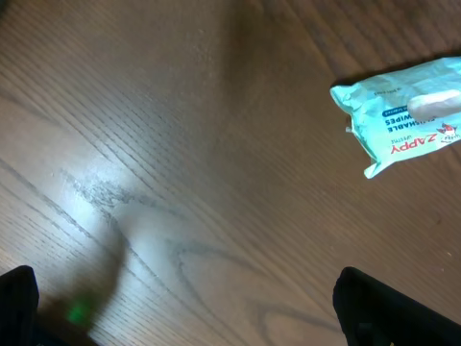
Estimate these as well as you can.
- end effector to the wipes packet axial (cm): 16.7
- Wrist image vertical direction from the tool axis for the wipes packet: up
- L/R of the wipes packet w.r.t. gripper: right
